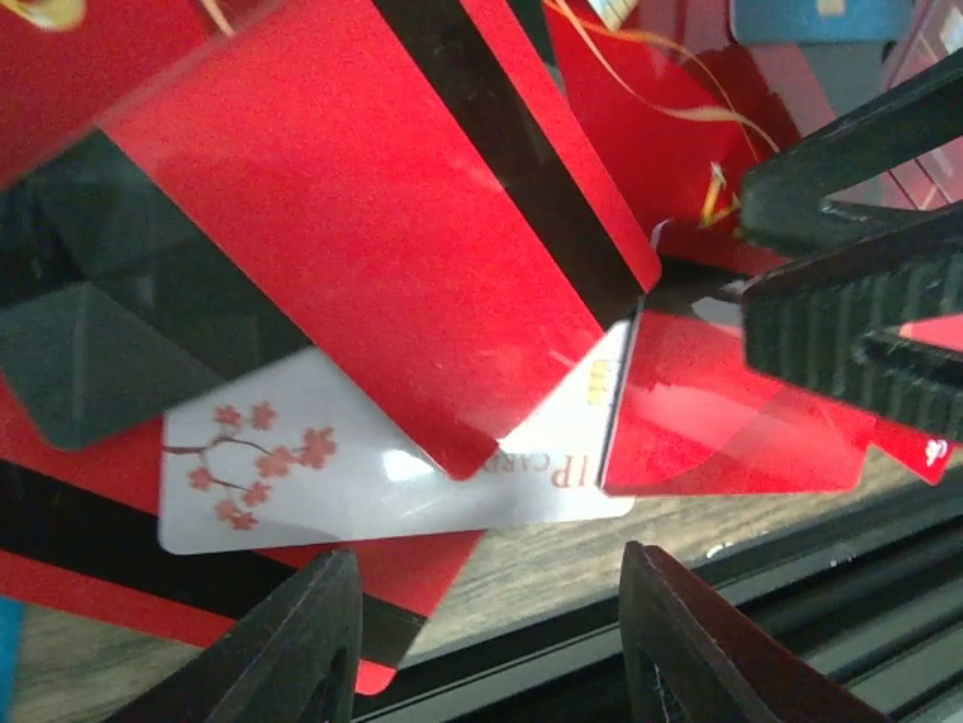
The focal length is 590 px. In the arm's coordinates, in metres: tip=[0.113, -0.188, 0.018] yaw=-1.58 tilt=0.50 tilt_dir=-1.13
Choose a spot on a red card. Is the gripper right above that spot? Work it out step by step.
Red card: at (376, 195)
Spot straight below the gripper: (462, 548)
Gap right in the image ≈ -0.014 m
Gap up in the image ≈ 0.061 m
Image right, in the arm's axes = (cos(yaw), sin(yaw)) = (cos(-1.58), sin(-1.58)) = (-0.009, -1.000)
Image up, in the arm's axes = (-sin(yaw), cos(yaw)) = (1.000, -0.009)
Move = gap right × image right + gap up × image up = -0.014 × (-0.009, -1.000) + 0.061 × (1.000, -0.009) = (0.061, 0.013) m
New position = tip + move = (0.113, -0.188) + (0.061, 0.013) = (0.174, -0.175) m
Length of the move = √(0.061² + 0.013²) = 0.062 m
Lined up (within 0.02 m)? 0.062 ≥ 0.02, so no
